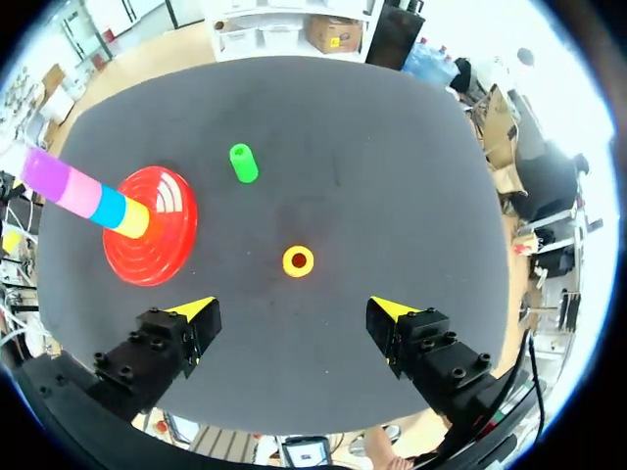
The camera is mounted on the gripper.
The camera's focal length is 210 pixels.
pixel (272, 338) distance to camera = 9 in
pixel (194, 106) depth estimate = 11 in
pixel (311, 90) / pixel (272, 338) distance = 15 in
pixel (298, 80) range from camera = 12 in
